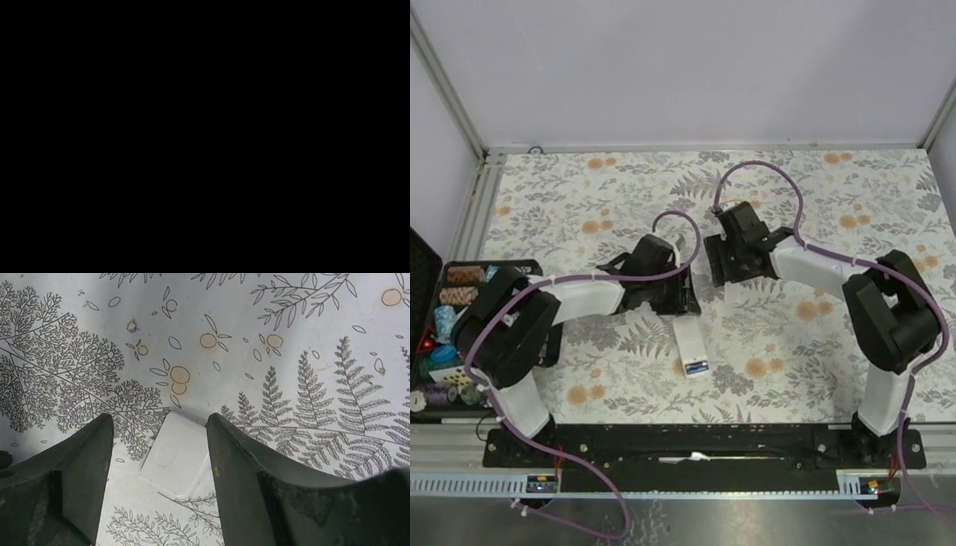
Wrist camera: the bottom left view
To bring the tool in line with the small white ribbed battery cover seen at (178, 452), nudge it right.
From the lens, the small white ribbed battery cover seen at (178, 452) is about seventeen centimetres away.
